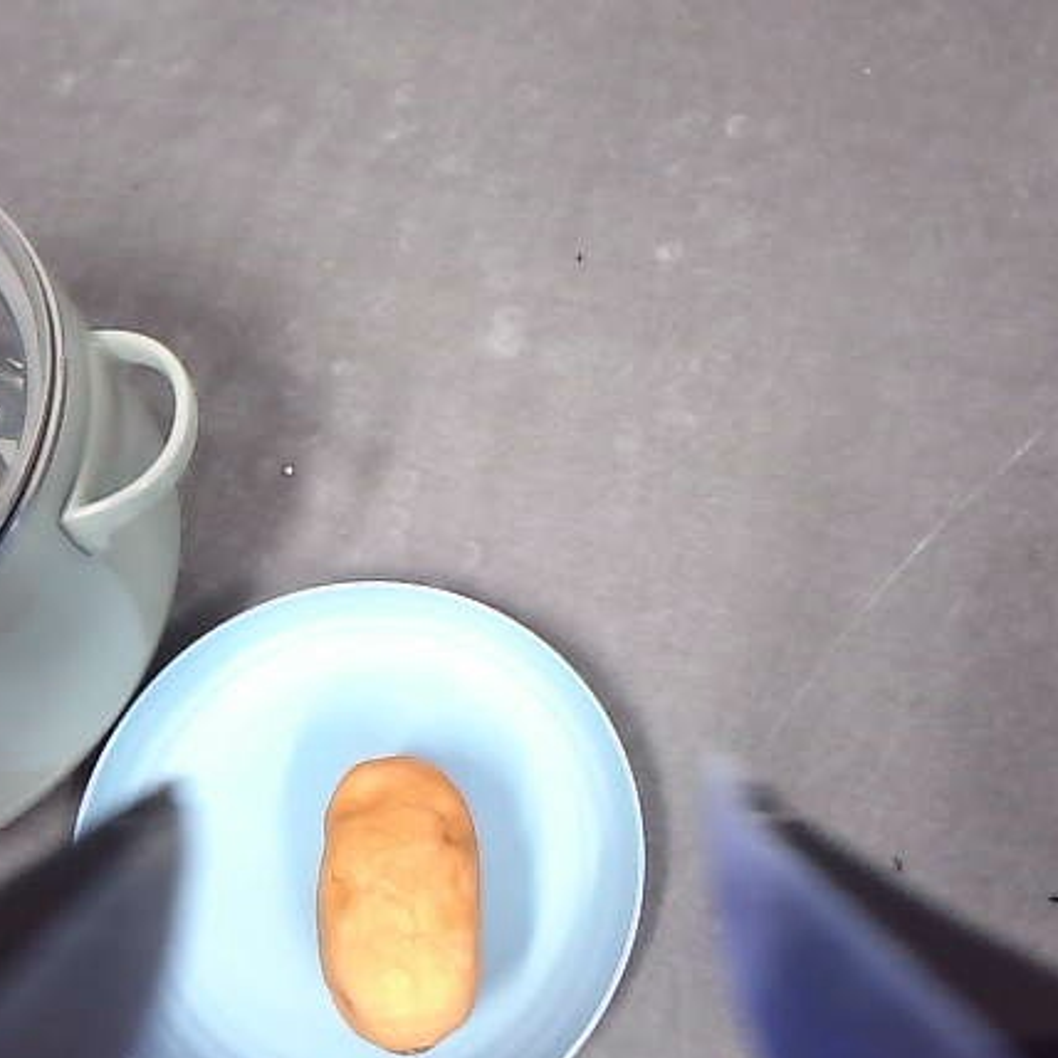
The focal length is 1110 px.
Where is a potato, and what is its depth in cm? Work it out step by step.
Location: (404, 898)
Edge pixels: (399, 755), (399, 1054)
Size in pixels = 1054 - 755 = 299 px
Physical size ≈ 9.3 cm
Distance = focal length × physical size / size in pixels = 1110 × 9.3 / 299 = 34.5 cm
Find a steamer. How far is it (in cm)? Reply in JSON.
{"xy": [18, 671], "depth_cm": 34.3}
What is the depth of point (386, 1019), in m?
0.338
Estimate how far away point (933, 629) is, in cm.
42.9
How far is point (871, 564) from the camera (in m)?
0.442
